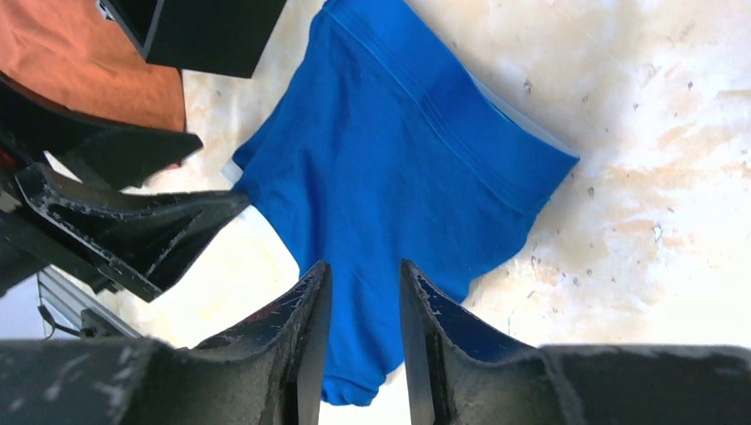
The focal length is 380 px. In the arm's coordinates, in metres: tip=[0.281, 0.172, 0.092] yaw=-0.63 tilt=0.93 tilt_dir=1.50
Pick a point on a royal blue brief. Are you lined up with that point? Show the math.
Royal blue brief: pixel (395, 173)
Spot straight below the gripper: (443, 239)
Error right in the image ≈ -0.030 m
Error up in the image ≈ 0.036 m
Image right, in the arm's axes = (cos(yaw), sin(yaw)) = (cos(-0.63), sin(-0.63)) = (0.808, -0.589)
Image up, in the arm's axes = (-sin(yaw), cos(yaw)) = (0.589, 0.808)
Move = error right × image right + error up × image up = -0.030 × (0.808, -0.589) + 0.036 × (0.589, 0.808) = (-0.003, 0.047) m
Target = tip + move = (0.281, 0.172) + (-0.003, 0.047) = (0.278, 0.219) m
Distance to move = √((-0.003)² + 0.047²) = 0.047 m
Lined up (within 0.02 m)? 0.047 ≥ 0.02, so no
